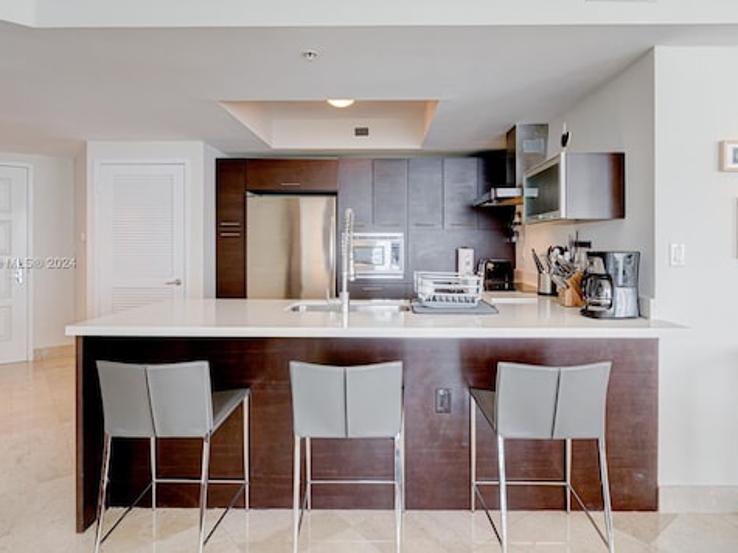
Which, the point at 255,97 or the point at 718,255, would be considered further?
the point at 255,97

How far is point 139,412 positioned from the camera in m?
1.84

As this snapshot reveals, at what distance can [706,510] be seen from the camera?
2.27m

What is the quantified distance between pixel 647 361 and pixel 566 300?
2.05ft

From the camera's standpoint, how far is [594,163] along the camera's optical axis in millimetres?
2526

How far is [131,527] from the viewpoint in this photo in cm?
219

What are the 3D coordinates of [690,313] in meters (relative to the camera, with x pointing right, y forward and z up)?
(1.59, 2.30, -0.18)

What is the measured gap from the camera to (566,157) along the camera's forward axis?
250 centimetres

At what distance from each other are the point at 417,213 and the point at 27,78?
3.26m

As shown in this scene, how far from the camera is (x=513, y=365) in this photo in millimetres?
1791

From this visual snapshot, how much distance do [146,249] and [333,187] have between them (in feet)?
6.18

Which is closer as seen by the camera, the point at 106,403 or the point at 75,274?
the point at 106,403

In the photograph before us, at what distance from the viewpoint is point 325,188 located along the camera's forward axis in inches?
187

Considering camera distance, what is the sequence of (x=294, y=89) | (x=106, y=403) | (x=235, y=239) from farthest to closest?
(x=235, y=239), (x=294, y=89), (x=106, y=403)

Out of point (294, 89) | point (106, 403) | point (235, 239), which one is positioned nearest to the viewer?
point (106, 403)

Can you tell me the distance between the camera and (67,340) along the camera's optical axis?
5.41 meters

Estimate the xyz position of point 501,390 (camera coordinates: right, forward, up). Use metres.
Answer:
(0.51, 1.82, -0.44)

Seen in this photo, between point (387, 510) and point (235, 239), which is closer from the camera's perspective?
point (387, 510)

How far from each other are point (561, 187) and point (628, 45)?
0.73 m

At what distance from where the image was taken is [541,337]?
6.87 ft

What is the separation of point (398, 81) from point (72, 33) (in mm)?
1648

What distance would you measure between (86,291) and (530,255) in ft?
13.8

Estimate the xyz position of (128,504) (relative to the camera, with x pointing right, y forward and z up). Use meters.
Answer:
(-1.18, 2.35, -1.11)
